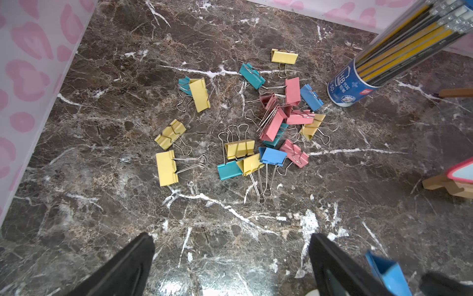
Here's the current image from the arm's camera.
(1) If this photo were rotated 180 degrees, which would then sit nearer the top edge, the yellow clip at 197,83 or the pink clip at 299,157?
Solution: The pink clip.
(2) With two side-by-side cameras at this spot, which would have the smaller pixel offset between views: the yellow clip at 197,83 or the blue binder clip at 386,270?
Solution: The yellow clip.
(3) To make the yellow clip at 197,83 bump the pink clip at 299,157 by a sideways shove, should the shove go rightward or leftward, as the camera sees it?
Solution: Rightward.
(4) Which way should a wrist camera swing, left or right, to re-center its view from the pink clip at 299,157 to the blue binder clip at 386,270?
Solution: Right.
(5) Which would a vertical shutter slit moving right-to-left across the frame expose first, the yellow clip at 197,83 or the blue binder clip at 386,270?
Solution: The blue binder clip.
